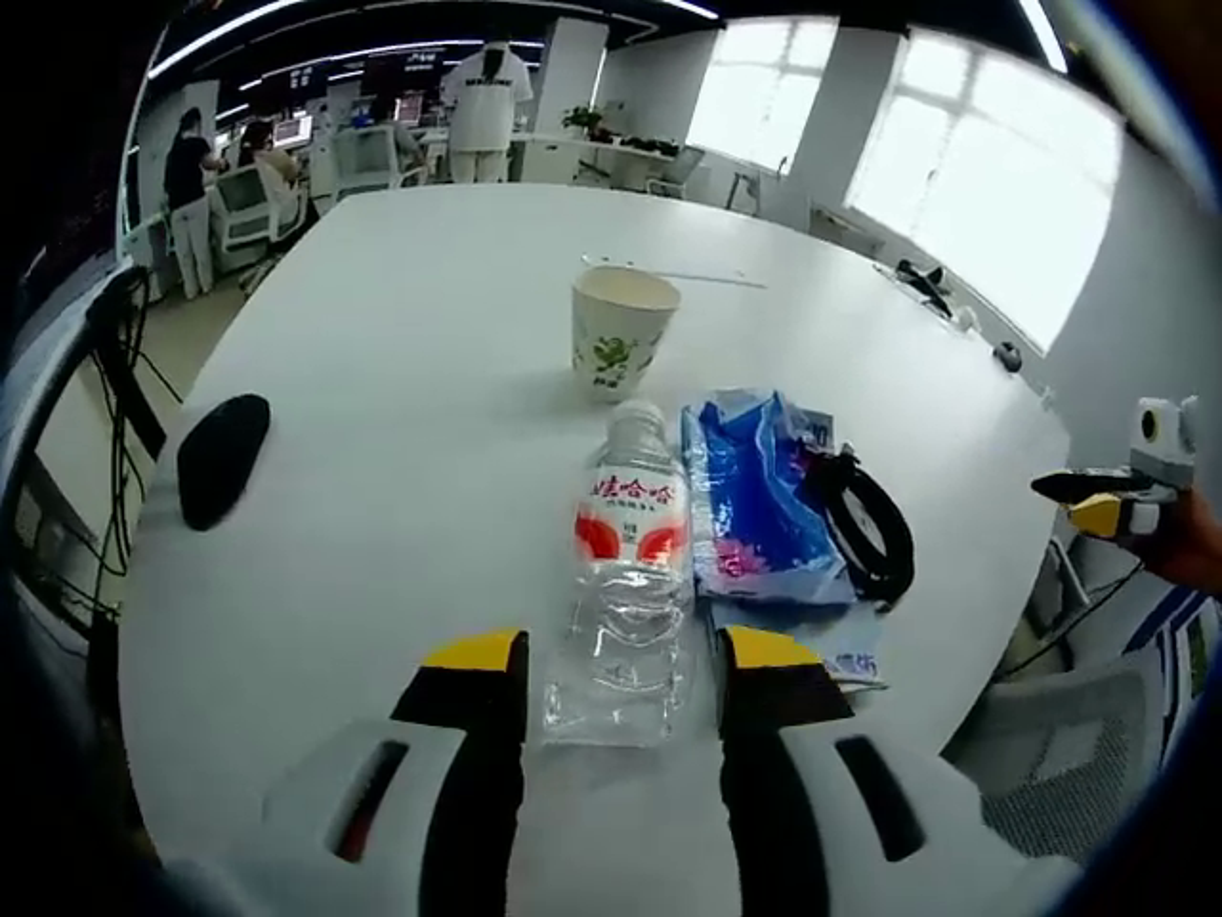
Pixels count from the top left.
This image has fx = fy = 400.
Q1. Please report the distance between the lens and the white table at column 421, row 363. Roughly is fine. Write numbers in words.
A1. Twenty-eight centimetres

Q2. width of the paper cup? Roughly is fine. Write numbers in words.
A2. Six centimetres

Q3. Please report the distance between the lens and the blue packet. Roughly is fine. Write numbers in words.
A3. Twenty-one centimetres

